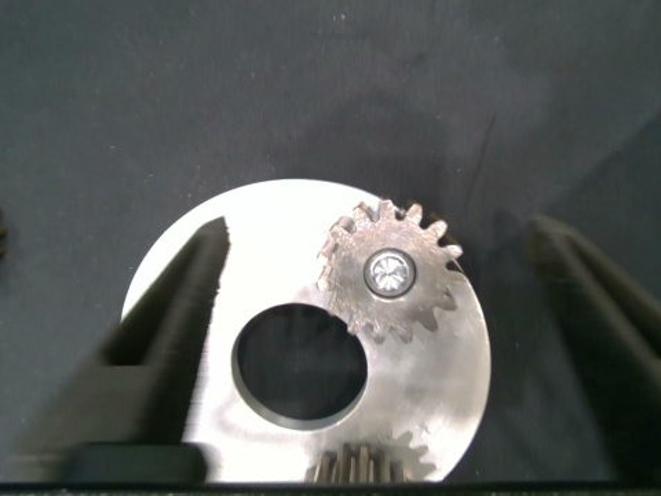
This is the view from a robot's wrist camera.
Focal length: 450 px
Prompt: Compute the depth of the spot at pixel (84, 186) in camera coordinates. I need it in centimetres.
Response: 16.7 centimetres from the camera.

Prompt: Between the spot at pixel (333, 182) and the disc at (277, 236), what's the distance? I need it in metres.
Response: They're about 0.027 metres apart.

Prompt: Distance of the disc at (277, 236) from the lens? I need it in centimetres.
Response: Roughly 15.4 centimetres.

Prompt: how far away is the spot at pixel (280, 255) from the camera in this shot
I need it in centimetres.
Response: 15.5 centimetres, roughly.

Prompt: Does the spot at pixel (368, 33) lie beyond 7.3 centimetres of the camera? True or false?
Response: true

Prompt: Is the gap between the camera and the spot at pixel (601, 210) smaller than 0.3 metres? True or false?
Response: true

